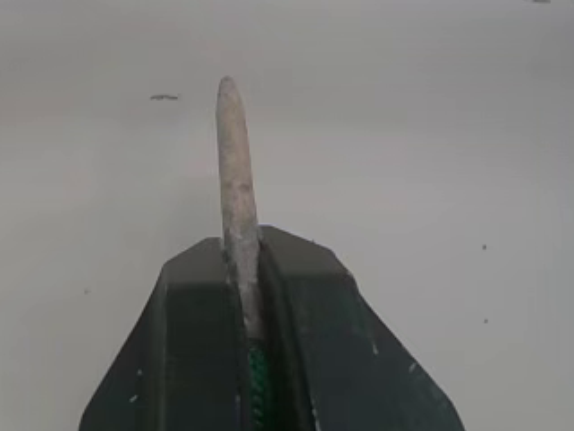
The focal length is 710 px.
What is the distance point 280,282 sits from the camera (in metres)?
0.078

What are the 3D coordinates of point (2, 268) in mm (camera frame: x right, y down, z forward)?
(-51, 10, 122)

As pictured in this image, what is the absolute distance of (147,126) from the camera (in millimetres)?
143

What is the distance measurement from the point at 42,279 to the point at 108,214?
0.017 m

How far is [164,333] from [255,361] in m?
0.014

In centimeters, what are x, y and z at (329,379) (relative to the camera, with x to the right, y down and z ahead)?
(0.4, 1.5, 6.7)

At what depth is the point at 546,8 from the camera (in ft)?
0.596

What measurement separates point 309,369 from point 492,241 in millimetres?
83

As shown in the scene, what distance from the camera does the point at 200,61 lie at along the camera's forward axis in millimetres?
156

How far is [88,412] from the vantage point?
2.63 inches

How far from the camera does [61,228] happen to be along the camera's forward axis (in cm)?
12.7

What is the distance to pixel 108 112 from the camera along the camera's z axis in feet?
0.473

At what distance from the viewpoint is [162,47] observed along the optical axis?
15.7cm

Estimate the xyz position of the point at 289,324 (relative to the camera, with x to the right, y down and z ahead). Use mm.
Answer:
(0, 11, 72)

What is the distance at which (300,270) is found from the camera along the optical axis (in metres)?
0.079
